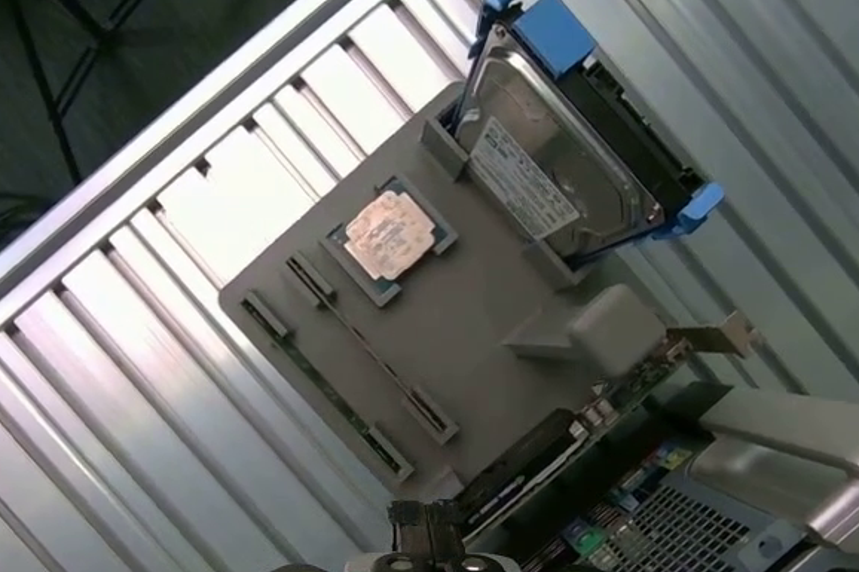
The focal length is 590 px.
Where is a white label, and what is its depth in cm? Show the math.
Location: (504, 167)
Edge pixels: (479, 138), (558, 227)
Size in pixels = sqrt((558 - 479)^2 + (227 - 138)^2) = 119 px
Actual size: about 6.1 cm
Depth = focal length * actual size / size in pixels = 590 * 6.1 / 119 = 30.2 cm
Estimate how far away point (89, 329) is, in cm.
37.3
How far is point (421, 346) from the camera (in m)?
0.364
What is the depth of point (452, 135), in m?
0.331
